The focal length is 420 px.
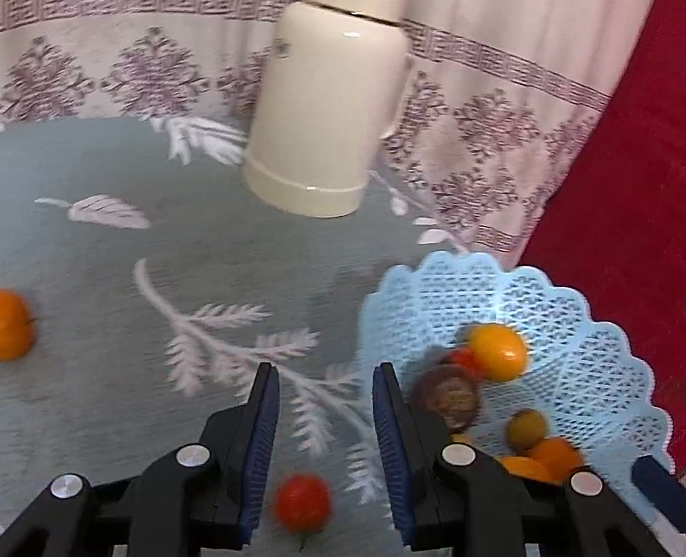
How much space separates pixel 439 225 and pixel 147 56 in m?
0.412

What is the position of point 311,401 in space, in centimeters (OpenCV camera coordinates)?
(-1.7, 6.9, 22.9)

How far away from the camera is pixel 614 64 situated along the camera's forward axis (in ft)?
2.630

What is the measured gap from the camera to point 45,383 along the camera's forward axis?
0.182 metres

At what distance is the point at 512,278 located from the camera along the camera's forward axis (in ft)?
0.974

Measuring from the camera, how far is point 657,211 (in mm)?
785

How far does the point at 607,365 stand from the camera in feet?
0.854

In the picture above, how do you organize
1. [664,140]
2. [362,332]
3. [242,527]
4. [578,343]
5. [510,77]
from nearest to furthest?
[242,527], [362,332], [578,343], [510,77], [664,140]

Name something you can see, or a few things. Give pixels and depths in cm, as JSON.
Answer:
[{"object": "basket", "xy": [596, 350], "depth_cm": 27.0}, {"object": "cream thermos", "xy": [331, 85], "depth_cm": 31.7}, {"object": "grey leaf-print tablecloth", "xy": [107, 268], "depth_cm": 25.5}, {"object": "red tomato", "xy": [302, 500], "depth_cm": 16.2}]

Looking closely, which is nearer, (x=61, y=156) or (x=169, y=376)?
(x=169, y=376)

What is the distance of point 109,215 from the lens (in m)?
0.296

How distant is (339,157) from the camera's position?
359 millimetres

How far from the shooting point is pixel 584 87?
2.591 feet

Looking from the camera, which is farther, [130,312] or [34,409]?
[130,312]

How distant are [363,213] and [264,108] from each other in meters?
0.136

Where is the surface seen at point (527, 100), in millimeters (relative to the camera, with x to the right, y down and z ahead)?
(392, -369, 774)

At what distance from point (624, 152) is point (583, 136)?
0.120 metres

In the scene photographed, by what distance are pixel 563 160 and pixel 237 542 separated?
1.121 meters
